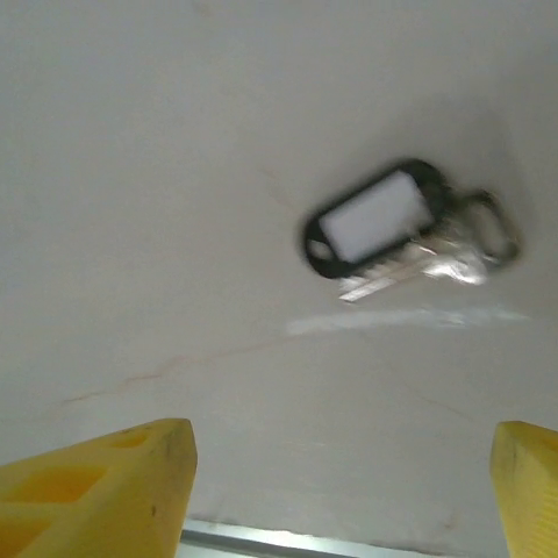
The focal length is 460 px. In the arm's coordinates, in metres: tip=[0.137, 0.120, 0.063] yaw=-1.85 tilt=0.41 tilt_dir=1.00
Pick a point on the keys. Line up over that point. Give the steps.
Keys: pixel (403, 226)
Where the gripper would land: (407, 338)
Gap right in the image ~ -0.002 m
Gap up in the image ~ 0.035 m
Image right, in the arm's axes = (cos(yaw), sin(yaw)) = (cos(-1.85), sin(-1.85)) = (-0.276, -0.961)
Image up, in the arm's axes = (-sin(yaw), cos(yaw)) = (0.961, -0.276)
Move = gap right * image right + gap up * image up = -0.002 * (-0.276, -0.961) + 0.035 * (0.961, -0.276) = (0.034, -0.008) m
Target = tip + move = (0.137, 0.120) + (0.034, -0.008) = (0.171, 0.112) m
Length of the move = sqrt(0.034**2 + (-0.008)**2) = 0.035 m
Already lined up (within 0.02 m)? 0.035 >= 0.02, so no
